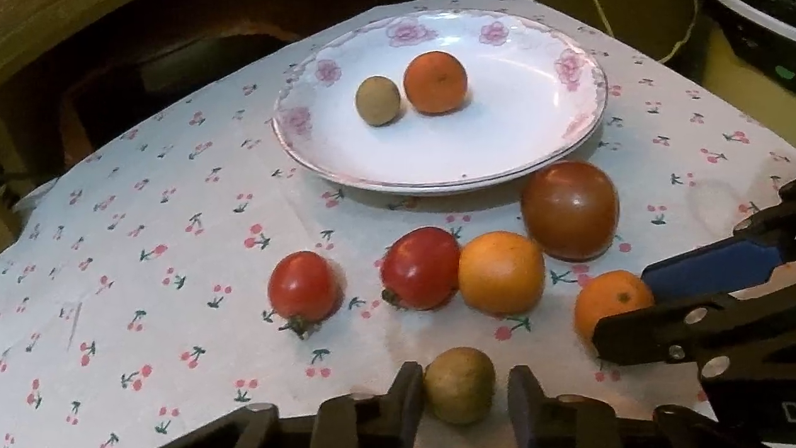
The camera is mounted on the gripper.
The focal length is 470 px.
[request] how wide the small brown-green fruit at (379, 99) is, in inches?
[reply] approximately 1.0 inches
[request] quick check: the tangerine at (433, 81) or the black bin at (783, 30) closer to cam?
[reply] the tangerine
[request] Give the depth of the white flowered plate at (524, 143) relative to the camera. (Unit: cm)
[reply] approximately 23.7 centimeters
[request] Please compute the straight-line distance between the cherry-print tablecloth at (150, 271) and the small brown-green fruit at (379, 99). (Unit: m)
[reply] approximately 0.153 meters
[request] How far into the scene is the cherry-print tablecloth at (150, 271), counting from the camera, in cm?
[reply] approximately 20.3 centimeters
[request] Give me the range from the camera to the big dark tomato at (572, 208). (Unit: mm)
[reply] approximately 175 millimeters
